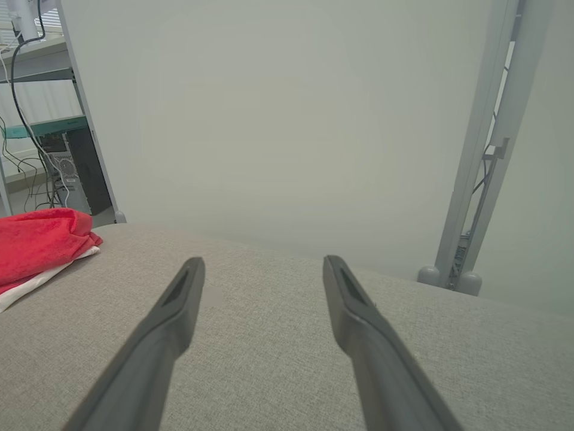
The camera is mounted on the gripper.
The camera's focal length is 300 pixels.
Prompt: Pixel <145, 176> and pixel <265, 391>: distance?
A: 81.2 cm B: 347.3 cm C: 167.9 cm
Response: A

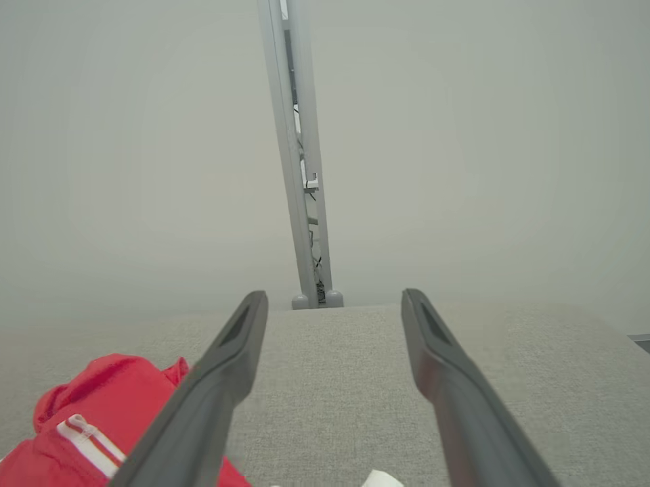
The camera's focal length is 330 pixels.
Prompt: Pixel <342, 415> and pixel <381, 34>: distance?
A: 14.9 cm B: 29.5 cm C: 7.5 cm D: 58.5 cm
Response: D

